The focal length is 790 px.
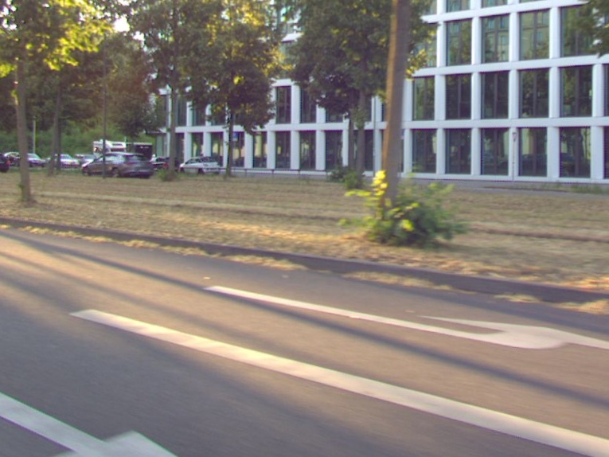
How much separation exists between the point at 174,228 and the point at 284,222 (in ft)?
9.09

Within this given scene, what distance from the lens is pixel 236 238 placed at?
1124 centimetres

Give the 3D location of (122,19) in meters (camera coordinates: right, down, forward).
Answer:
(-7.47, -8.35, 32.43)

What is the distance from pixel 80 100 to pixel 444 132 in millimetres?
28093

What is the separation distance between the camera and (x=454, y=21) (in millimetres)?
49288

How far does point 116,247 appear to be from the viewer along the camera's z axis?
11.5 m

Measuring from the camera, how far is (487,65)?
4802 cm

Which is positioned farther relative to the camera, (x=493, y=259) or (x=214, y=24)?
(x=214, y=24)

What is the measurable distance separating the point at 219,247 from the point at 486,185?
3888cm

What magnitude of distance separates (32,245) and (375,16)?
16.1 m

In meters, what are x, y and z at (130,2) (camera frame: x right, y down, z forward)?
(-7.00, -8.87, 31.72)

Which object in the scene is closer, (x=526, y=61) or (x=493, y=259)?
(x=493, y=259)

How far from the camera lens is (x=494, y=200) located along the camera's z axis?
823 inches

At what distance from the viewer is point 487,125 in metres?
48.1

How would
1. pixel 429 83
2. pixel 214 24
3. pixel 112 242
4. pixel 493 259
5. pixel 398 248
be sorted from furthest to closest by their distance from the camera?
pixel 429 83 > pixel 214 24 > pixel 112 242 > pixel 398 248 > pixel 493 259

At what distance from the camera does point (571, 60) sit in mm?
43867

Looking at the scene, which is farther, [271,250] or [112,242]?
[112,242]

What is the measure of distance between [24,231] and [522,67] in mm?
37898

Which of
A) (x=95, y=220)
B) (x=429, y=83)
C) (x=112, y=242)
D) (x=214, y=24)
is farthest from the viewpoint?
(x=429, y=83)

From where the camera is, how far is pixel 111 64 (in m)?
38.5

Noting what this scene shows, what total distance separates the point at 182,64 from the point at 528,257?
2269 cm

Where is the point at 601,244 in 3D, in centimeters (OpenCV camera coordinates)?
(424, 22, 1120)

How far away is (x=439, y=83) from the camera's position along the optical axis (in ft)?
166
